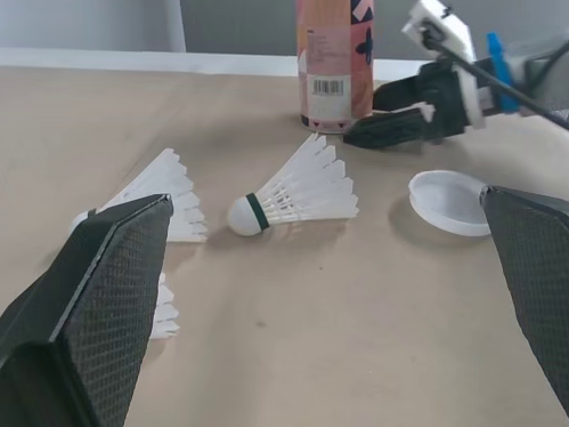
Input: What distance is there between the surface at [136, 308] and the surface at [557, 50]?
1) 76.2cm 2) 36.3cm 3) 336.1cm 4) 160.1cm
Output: 2) 36.3cm
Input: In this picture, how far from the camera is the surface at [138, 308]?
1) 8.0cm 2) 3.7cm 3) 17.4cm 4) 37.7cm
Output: 1) 8.0cm
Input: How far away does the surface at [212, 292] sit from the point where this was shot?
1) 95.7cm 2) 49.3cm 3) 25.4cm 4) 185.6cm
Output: 3) 25.4cm
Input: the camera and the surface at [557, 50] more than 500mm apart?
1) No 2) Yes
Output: 1) No
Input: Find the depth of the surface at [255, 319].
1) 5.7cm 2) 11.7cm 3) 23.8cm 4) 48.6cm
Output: 3) 23.8cm
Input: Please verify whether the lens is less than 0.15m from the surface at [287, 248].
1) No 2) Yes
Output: 1) No
